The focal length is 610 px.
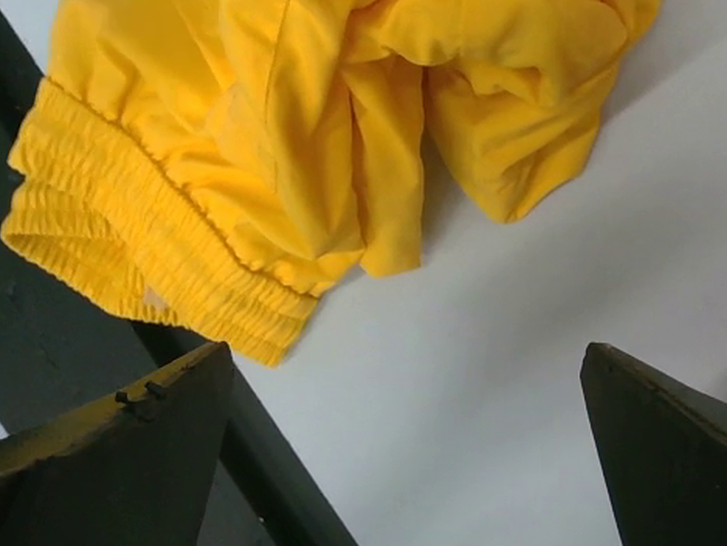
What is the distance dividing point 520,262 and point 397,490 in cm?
14.3

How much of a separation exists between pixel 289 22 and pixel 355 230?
97 mm

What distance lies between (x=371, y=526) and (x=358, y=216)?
0.606 ft

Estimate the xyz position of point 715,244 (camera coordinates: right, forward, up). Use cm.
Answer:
(17.0, 27.9, 1.4)

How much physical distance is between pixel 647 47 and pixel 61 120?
28.6 cm

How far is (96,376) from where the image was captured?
0.38m

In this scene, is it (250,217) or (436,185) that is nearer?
(250,217)

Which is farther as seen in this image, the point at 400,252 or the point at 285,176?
the point at 400,252

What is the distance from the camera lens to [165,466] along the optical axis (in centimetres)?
11.3

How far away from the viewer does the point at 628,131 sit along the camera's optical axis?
287 millimetres

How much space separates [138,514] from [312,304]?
0.708 ft

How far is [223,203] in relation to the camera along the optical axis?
283 mm

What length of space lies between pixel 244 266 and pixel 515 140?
13.9cm

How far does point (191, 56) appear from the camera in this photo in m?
0.28

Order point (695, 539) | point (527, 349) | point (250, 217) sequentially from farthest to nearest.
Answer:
point (527, 349) > point (250, 217) > point (695, 539)

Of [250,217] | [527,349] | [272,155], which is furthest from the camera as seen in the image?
[527,349]

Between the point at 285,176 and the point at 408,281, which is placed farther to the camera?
the point at 408,281

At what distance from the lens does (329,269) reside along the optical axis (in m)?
0.30

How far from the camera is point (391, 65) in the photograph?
0.23 m

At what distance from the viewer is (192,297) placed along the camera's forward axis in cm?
30.5

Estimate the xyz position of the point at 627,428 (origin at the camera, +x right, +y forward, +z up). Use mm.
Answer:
(52, 116, -31)

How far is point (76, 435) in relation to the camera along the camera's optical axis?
0.307 feet

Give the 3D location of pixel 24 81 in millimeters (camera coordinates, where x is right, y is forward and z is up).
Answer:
(-213, 400, 121)
